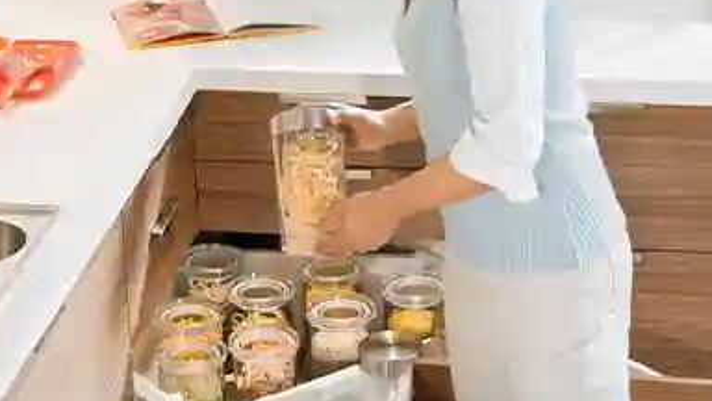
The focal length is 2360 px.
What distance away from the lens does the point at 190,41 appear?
3.35 m

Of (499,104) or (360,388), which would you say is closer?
(499,104)

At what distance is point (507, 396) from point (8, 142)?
2.41 ft

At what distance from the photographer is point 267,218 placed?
3.40 meters

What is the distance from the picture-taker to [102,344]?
9.31 feet

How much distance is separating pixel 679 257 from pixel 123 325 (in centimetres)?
84

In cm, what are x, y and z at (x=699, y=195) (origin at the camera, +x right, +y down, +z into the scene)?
(48, -1, 329)

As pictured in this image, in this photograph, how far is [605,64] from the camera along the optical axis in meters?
3.27

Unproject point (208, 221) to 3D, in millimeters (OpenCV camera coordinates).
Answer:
(-214, 31, 3419)

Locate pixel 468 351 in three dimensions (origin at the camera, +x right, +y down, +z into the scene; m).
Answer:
(0.13, 0.18, 2.79)

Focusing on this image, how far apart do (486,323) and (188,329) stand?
487 millimetres

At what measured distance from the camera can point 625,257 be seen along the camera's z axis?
278 centimetres

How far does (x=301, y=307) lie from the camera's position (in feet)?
10.8

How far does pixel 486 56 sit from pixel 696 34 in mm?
943

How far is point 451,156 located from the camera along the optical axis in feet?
8.53

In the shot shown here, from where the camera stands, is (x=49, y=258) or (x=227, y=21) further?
(x=227, y=21)

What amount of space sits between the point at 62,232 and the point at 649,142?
92 centimetres

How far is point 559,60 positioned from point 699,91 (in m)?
0.59

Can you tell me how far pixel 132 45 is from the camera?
3.34 meters

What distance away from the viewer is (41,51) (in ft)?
10.8

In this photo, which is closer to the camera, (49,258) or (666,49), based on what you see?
(49,258)
